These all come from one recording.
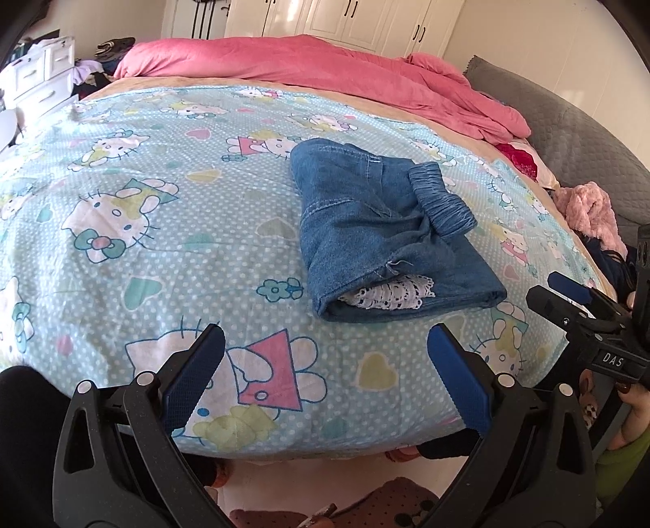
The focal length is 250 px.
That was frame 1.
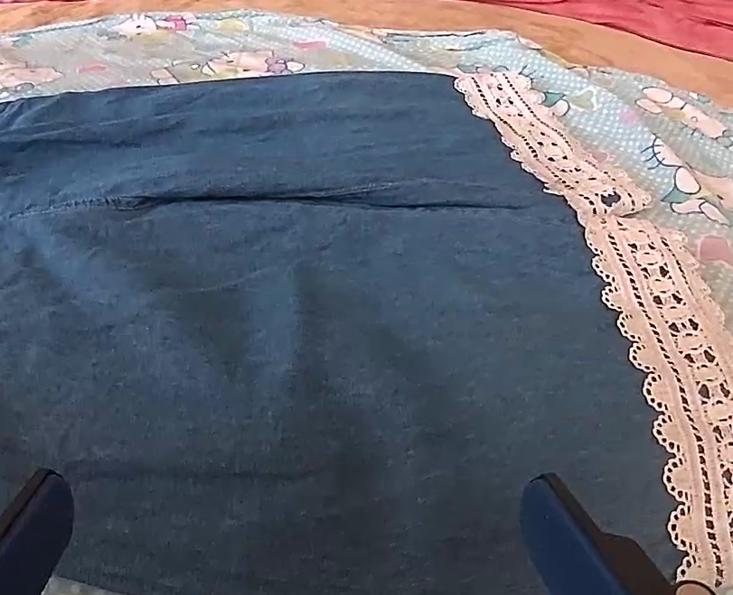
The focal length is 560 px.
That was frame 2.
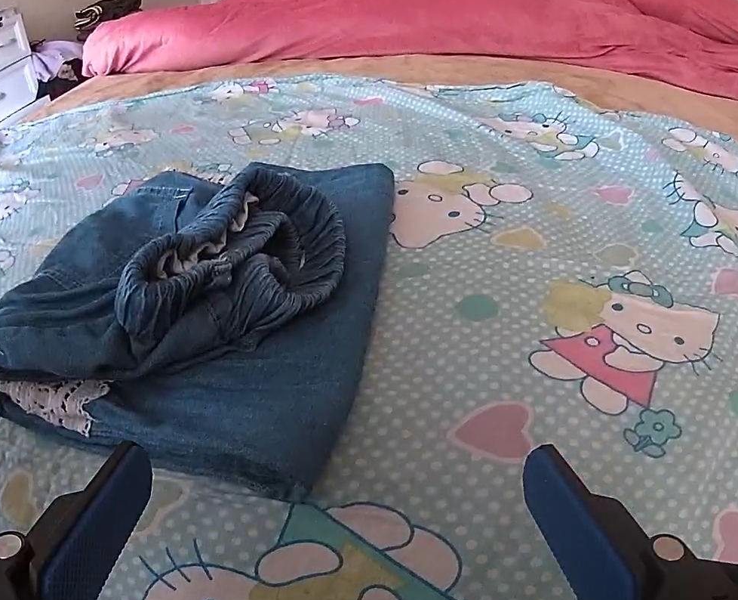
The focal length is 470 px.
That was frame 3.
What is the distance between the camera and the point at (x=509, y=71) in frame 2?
49.3 cm
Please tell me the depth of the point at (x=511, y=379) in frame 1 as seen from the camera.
6.0 cm
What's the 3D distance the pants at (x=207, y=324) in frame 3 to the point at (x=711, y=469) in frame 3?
21.7 cm
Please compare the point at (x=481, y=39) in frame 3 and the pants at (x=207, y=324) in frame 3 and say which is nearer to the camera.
The pants at (x=207, y=324) in frame 3
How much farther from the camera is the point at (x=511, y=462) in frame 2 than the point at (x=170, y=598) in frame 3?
4.8 cm
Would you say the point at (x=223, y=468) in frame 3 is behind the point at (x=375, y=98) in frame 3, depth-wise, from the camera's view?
No
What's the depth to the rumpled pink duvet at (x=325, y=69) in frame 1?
60.7 cm
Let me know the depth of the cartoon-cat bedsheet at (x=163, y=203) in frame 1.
18.2 cm
